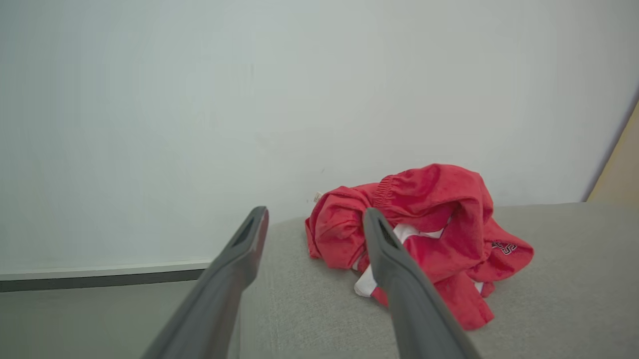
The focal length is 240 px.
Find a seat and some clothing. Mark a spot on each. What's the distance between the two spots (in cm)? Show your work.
Seat: at (548, 309), depth: about 26.5 cm
Clothing: at (439, 219), depth: about 25.5 cm
Gap across the image: about 17.5 cm
Depth gap = 26.5 - 25.5 = 1.0 cm
Straight-line distance = sqrt(gap across the image^2 + depth gap^2) = sqrt(17.5^2 + 1.0^2) = 17.5 cm
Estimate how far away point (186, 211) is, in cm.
64.8
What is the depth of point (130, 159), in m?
0.562
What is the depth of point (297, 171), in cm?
67.1
